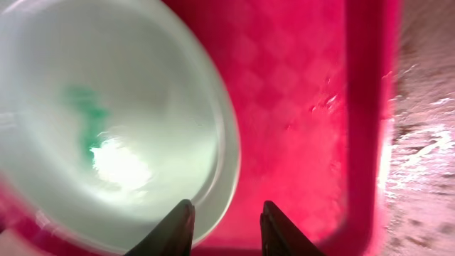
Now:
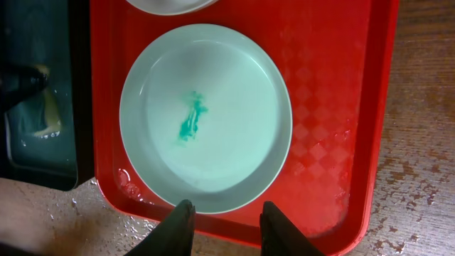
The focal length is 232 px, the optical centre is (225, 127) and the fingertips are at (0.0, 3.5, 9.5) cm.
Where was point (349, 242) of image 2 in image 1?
[359, 251]
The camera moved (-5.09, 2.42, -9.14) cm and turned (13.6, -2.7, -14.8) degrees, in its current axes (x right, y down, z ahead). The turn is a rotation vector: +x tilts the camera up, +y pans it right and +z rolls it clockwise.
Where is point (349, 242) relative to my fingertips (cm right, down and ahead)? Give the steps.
Same point in image 1: (359, 251)
Lens distortion: small
With the camera's turn undone = (359, 251) rotated by (-13.6, 2.7, 14.8) degrees = (350, 381)
Disparity in y = 381 - 242 = 139 px
Pixels from centre = 381 - 127 = 254 px
Depth = (focal length * move down - pixels from centre * move ahead) / disparity = (232 * 2.42 - 254 * (-9.14)) / 139 = (561.44 - (-2321.56)) / 139 = 2883 / 139 = 20.7 cm
Right of the camera ≈ 11.2 cm
Down from the camera ≈ 10.5 cm
Offset = (right, down, depth) - fingertips = (11.2, 10.5, 20.7) - (0.0, 3.5, 9.5) = (11.2, 7.0, 11.2) cm
Between the fingers? no
